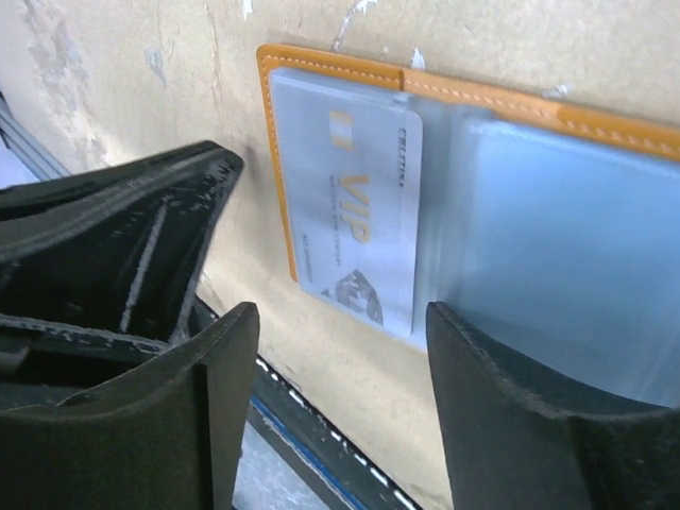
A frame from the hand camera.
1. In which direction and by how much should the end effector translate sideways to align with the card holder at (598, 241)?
Right: 5.7cm
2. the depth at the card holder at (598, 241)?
10.0cm
